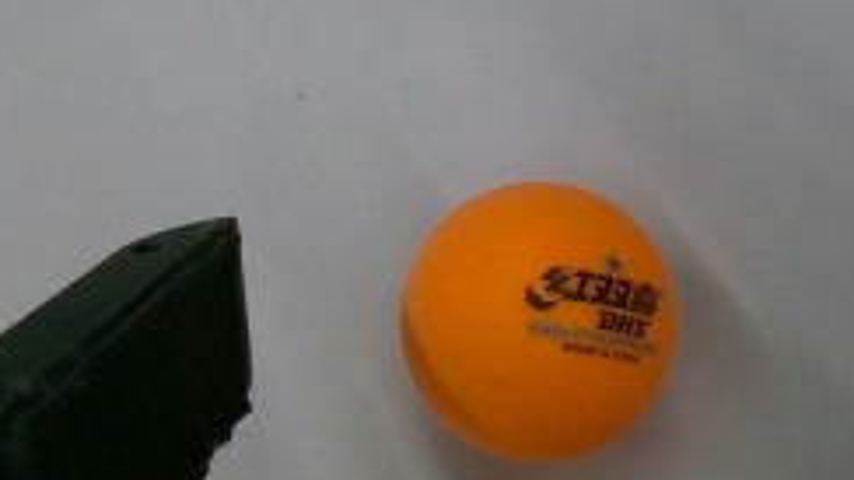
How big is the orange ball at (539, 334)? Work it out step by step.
Real size ≈ 3.8 cm
Edges: (539, 183), (539, 457)
Size in the image = 457 − 183 = 274 px
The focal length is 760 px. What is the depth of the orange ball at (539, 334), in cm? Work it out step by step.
Depth = focal length × real size / size in the image = 760 × 3.8 / 274 = 10.5 cm
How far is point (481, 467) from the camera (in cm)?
12.6
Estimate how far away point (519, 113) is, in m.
0.154
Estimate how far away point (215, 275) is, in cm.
8.1
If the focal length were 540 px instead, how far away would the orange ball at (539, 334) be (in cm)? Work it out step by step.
Depth = focal length × real size / size in the image = 540 × 3.8 / 274 = 7.5 cm
